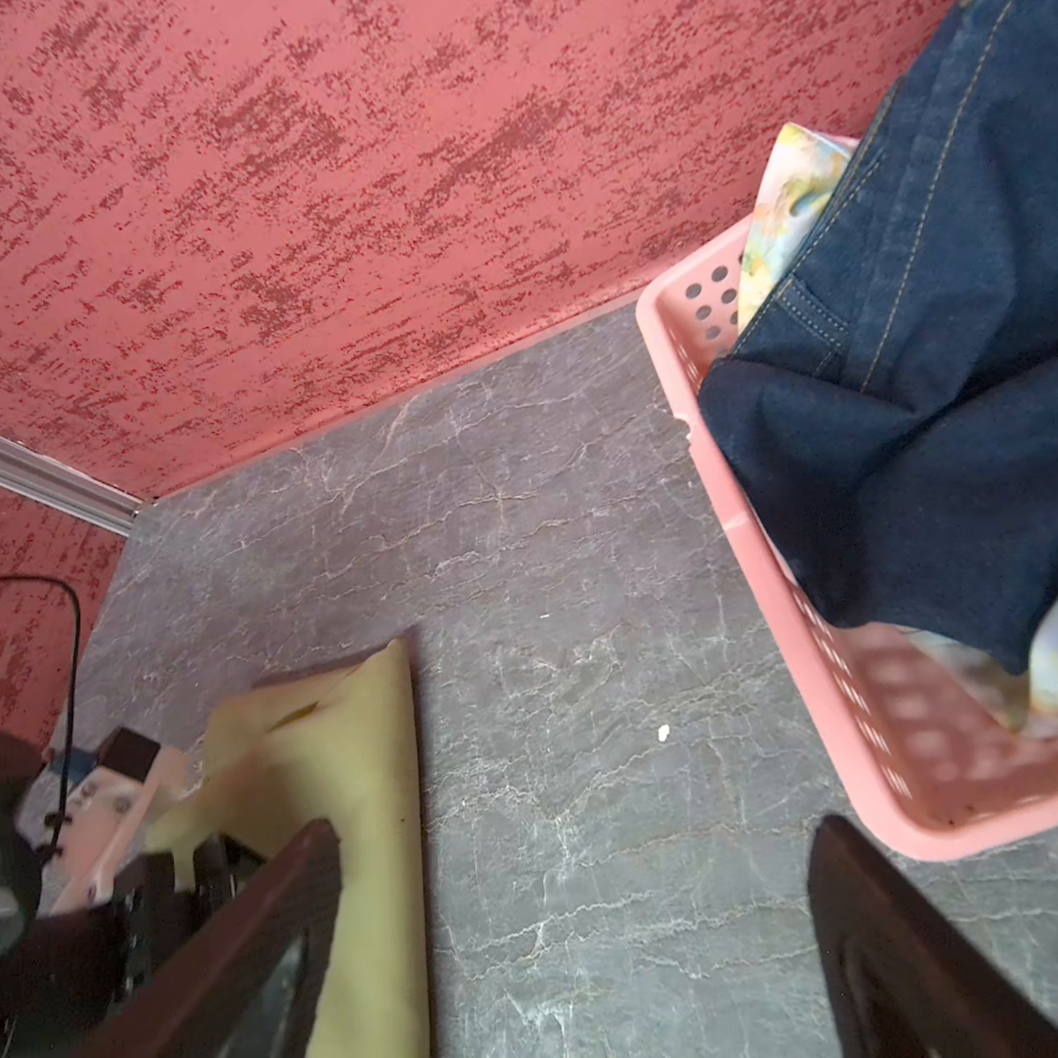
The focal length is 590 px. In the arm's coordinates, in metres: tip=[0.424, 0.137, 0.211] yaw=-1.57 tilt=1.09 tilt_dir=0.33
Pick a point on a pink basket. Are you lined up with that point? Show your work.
Pink basket: pixel (955, 787)
Going straight down, the gripper lands at: (822, 886)
Gap right in the picture ~ 0.056 m
Gap up in the picture ~ 0.031 m
Picture right, in the arm's axes = (cos(yaw), sin(yaw)) = (cos(-1.57), sin(-1.57)) = (0.001, -1.000)
Picture up, in the arm's axes = (-sin(yaw), cos(yaw)) = (1.000, 0.001)
Move = gap right * picture right + gap up * picture up = 0.056 * (0.001, -1.000) + 0.031 * (1.000, 0.001) = (0.031, -0.056) m
Target = tip + move = (0.424, 0.137) + (0.031, -0.056) = (0.455, 0.081) m
Distance to move = sqrt(0.031**2 + (-0.056)**2) = 0.064 m
Lined up (within 0.02 m)? 0.064 >= 0.02, so no
